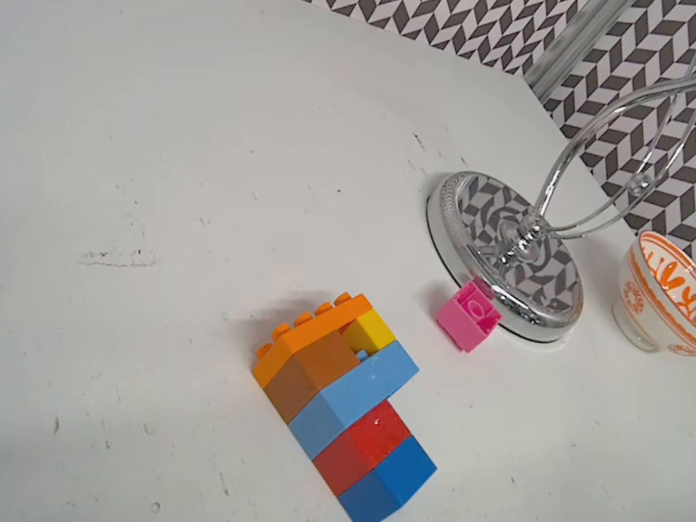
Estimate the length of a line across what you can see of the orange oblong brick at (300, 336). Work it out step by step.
Actual span: about 6.5 cm
Opposite edges: (252, 371), (358, 295)
Span in pixels = sqrt((358 - 252)^2 + (371 - 295)^2) = 130 px
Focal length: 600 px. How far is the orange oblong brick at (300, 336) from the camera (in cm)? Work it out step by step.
Depth = focal length * actual span / span in pixels = 600 * 6.5 / 130 = 30.0 cm
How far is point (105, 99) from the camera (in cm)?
34.6
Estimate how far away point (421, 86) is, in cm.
59.9
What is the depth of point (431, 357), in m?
0.374
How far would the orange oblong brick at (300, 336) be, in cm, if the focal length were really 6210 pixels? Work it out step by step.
Depth = focal length * actual span / span in pixels = 6210 * 6.5 / 130 = 310.5 cm
